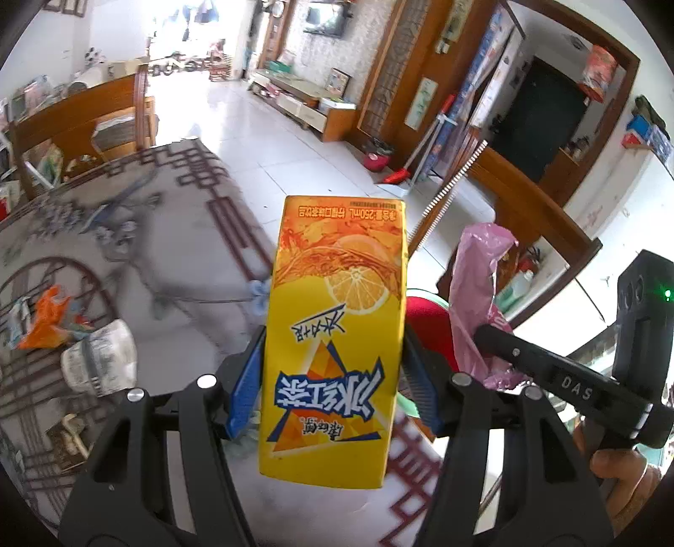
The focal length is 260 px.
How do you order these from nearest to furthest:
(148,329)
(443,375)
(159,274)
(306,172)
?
(443,375) < (148,329) < (159,274) < (306,172)

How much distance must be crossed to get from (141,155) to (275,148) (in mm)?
1815

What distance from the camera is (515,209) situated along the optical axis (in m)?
0.466

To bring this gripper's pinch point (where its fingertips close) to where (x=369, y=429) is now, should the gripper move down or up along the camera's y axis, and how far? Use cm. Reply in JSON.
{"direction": "down", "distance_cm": 3.1}

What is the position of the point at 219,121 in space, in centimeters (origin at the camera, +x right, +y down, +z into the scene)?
(-121.5, -149.6, 224.1)

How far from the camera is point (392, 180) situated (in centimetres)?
198.5

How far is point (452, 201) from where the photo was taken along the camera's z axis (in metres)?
2.278

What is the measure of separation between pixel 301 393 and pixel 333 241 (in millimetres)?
63

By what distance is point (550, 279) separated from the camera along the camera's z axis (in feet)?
3.544

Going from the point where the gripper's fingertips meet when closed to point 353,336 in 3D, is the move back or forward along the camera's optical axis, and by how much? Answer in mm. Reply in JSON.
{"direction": "back", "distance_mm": 33}

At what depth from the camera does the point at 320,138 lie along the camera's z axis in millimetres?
2384

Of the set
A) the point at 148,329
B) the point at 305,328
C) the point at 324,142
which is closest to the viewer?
the point at 305,328

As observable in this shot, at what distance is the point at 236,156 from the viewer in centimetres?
186.3

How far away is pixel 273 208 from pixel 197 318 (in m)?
1.367

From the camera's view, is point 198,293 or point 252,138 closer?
point 198,293

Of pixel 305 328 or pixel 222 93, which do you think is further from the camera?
pixel 222 93

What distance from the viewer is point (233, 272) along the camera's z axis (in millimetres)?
322

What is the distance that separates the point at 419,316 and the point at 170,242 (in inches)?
19.29

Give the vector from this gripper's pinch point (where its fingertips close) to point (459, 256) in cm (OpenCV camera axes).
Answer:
(9.1, -4.0, 4.4)

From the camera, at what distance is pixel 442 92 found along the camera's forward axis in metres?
1.614

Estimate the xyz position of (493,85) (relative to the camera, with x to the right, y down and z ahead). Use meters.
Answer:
(1.667, -1.888, 1.865)

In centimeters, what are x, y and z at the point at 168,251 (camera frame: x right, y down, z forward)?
(-23.6, -1.8, 31.3)

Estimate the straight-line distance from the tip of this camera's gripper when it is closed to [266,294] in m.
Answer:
0.205

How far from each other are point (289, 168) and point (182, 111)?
1843 mm

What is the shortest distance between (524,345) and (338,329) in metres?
0.134

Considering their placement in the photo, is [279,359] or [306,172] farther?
[306,172]

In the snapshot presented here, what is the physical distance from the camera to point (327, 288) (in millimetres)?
104
